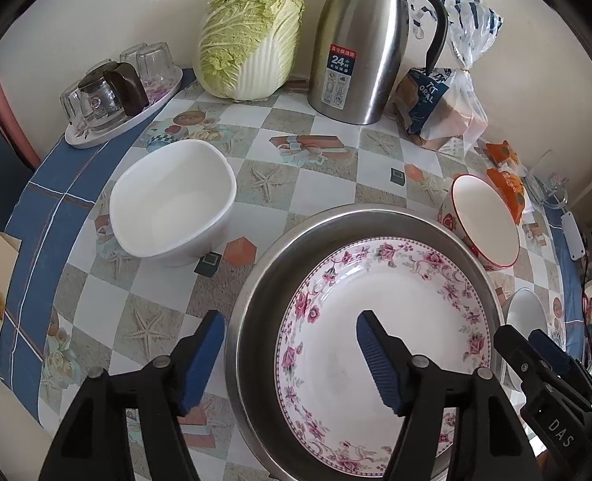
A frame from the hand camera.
Can you tell me which is farther away, the surface at <406, 161> or the surface at <267, 207>?
the surface at <406, 161>
Can you tell me which is farther away, the surface at <249, 172> or the surface at <466, 170>?
the surface at <466, 170>
Guess how far the surface at <363, 188> is from the lens. I need it in m.
about 0.260 m
Please report the distance between the lens and the surface at <150, 69>. I need it in m.
about 0.298 m
From where this photo was taken, how far away is the surface at <141, 106> (m)?
about 0.277 m
Now find how far the surface at <466, 170> is from the surface at <141, 106>. I need it in m.
about 0.531 m
